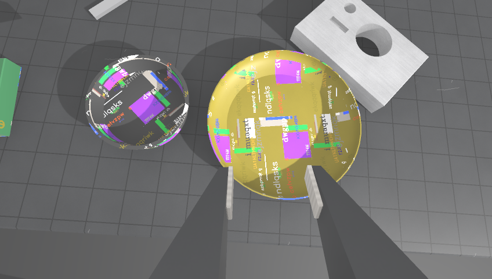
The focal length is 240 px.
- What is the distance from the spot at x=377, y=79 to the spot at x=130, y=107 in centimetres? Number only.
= 24.9
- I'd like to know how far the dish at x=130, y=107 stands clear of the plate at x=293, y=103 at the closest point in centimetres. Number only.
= 1.9
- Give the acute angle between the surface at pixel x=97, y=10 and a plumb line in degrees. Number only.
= 89
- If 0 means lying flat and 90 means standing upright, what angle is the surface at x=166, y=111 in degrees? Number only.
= 0
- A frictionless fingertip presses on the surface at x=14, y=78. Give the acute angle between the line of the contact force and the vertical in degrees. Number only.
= 90
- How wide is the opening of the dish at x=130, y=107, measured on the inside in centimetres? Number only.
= 8.6
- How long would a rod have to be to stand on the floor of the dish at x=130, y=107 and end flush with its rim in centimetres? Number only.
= 1.8
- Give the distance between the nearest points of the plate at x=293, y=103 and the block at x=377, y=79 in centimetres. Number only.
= 0.7
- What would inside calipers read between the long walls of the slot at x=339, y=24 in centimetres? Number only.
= 0.6
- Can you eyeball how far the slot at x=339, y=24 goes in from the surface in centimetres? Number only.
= 0.4
